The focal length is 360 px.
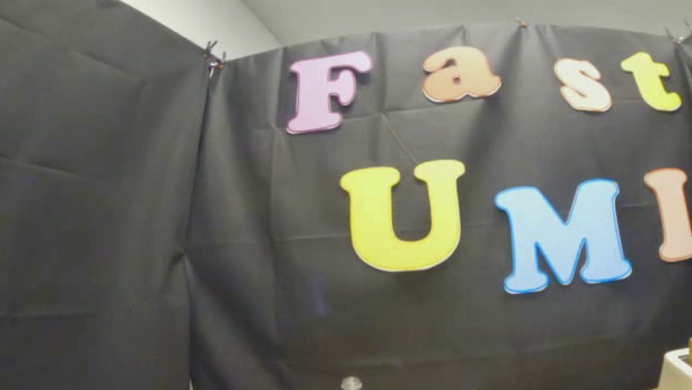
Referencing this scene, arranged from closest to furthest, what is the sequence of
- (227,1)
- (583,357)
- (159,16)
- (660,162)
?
(583,357) < (660,162) < (159,16) < (227,1)

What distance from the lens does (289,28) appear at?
2.983m

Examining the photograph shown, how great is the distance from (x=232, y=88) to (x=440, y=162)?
0.879m

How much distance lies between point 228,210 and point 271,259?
0.244m

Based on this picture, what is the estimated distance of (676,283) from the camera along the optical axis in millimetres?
666

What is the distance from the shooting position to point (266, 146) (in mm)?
1164

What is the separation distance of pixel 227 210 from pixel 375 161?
0.507 m

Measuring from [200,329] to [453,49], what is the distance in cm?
135.6

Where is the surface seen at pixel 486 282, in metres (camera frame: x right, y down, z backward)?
(0.365, 0.257, -0.854)

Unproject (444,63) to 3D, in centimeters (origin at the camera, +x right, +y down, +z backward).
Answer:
(32.1, -51.4, -110.2)

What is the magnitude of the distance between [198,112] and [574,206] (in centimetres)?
135.8

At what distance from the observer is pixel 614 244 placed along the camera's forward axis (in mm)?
765

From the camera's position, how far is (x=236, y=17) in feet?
8.037

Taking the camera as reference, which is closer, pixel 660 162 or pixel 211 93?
pixel 660 162

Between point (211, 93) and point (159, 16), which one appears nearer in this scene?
point (211, 93)

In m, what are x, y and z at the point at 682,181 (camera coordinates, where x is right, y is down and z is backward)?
(1.038, -0.081, -0.740)

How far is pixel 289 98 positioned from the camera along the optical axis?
1212 mm

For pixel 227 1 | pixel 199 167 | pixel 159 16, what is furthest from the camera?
pixel 227 1

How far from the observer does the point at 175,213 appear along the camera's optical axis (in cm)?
110.8

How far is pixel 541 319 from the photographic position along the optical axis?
0.779 meters

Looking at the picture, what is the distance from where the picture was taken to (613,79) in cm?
91.8

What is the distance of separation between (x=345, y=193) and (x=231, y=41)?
2111 mm

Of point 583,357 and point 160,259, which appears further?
point 160,259
